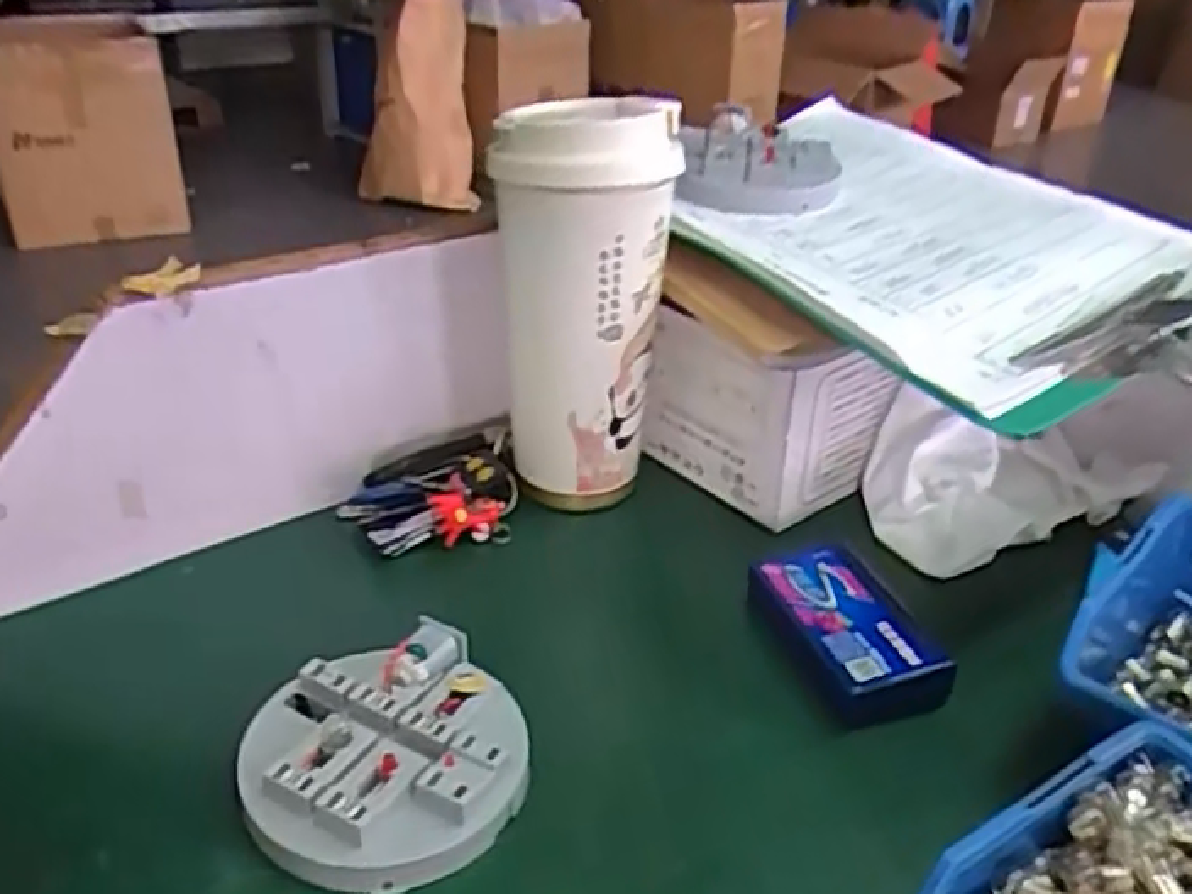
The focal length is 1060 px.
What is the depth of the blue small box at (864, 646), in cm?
46.0
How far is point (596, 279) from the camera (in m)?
0.482
